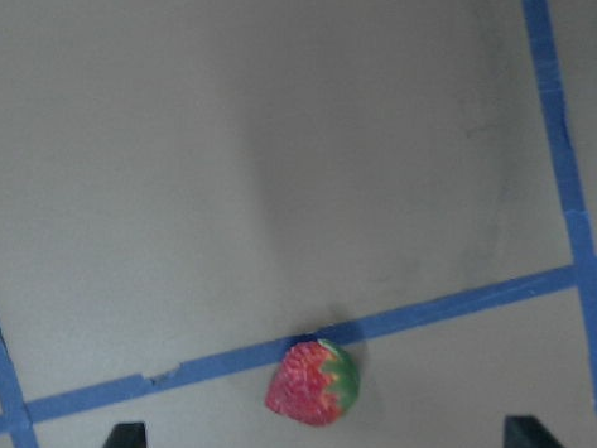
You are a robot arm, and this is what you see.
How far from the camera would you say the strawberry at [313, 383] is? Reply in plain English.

The camera is separated from the strawberry at [313, 383] by 0.219 m.

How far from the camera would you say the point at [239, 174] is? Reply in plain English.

The camera is separated from the point at [239, 174] by 0.233 m.

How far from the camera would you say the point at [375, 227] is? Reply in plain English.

The camera is separated from the point at [375, 227] by 0.240 m.

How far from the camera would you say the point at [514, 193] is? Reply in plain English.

The camera is separated from the point at [514, 193] by 0.243 m.

